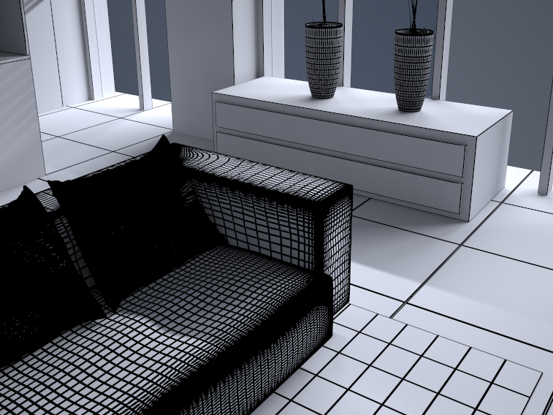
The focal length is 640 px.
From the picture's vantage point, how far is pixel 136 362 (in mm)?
1764

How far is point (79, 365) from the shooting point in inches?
68.9

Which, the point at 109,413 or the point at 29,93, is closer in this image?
the point at 109,413

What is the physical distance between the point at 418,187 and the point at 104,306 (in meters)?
1.87

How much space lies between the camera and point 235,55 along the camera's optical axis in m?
4.20

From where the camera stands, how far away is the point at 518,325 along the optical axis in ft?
8.05

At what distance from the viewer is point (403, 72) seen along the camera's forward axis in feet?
11.1

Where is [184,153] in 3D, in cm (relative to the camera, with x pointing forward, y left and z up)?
(260, 37, 22)

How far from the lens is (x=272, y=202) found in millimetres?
2209

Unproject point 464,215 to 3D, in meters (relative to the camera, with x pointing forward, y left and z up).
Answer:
(3.27, -0.94, -0.04)

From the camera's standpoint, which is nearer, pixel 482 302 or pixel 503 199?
pixel 482 302

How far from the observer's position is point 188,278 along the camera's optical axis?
2.18 metres

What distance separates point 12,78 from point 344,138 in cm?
190

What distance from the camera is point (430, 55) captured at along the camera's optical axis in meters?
3.37

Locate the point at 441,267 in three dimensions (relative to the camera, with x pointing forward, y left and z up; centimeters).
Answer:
(286, -72, -26)

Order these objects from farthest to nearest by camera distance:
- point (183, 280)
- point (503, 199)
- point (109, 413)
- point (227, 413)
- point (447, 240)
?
point (503, 199)
point (447, 240)
point (183, 280)
point (227, 413)
point (109, 413)

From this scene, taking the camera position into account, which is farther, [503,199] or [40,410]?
[503,199]

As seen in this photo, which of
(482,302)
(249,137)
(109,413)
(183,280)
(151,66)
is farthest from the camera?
(151,66)

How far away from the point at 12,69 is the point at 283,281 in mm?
2314

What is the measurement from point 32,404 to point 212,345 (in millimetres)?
479

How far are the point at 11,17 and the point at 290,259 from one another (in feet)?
6.95

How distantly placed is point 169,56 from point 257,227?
8.57ft

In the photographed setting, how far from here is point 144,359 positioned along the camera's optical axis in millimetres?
1773
